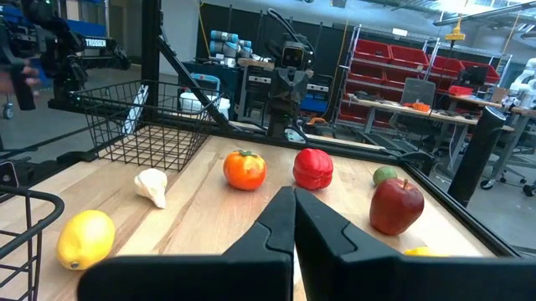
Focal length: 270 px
Operator: Robot, how far up or down in your own frame do you need to shift to line up with the red apple at <397, 205>?
Robot: down: 160 millimeters
Operator: How far to go forward till I'm level with the orange tomato at <244, 164>?
Robot: 337 millimeters
Operator: What lateral offset do the fingertips have to make up to be aligned with the orange tomato at <244, 164>?
Robot: left: 54 millimeters
Operator: From the jaws, how far left or right is the lemon at <85, 245>?
Robot: left: 191 millimeters
Operator: Figure out if the end effector must move up or down in its own image frame to point at the lemon at <85, 245>.
Robot: down
Operator: In the direction the gripper is pointing, how far off is the garlic bulb at <152, 179>?
Robot: 267 millimeters
Operator: What's the depth of the lemon at <85, 245> in this frame?
Robot: 262 millimeters
